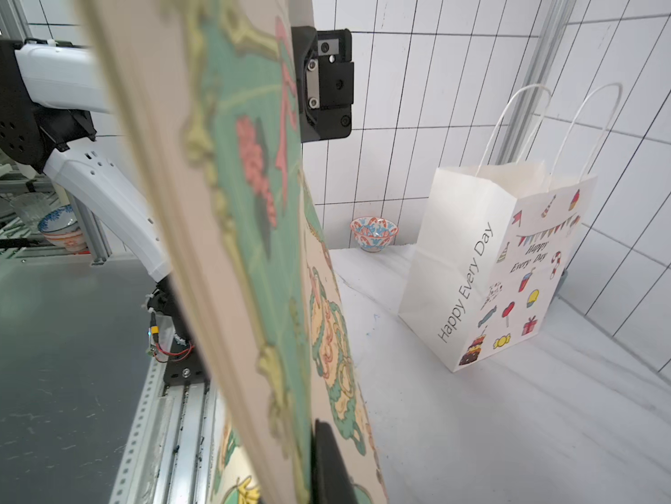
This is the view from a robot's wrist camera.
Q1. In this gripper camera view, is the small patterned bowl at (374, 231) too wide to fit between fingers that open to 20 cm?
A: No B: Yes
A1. A

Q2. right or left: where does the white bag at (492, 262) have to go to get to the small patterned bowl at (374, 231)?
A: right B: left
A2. B

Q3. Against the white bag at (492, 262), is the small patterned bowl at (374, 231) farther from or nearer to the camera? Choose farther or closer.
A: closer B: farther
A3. B

